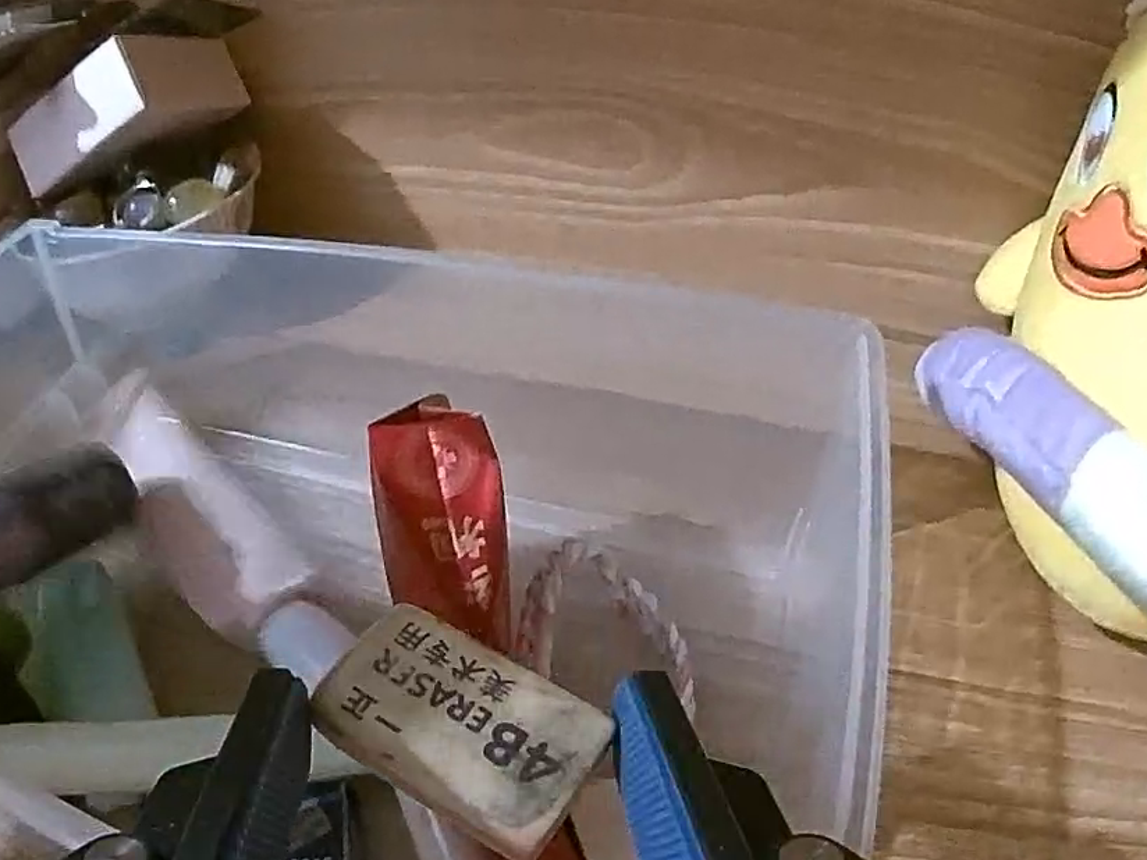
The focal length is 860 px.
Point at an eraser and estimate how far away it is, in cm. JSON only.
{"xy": [426, 706], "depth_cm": 11.9}
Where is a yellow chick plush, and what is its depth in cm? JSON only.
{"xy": [1130, 393], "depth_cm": 14.1}
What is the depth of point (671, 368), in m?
0.21
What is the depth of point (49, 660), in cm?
19.3
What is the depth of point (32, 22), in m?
0.28
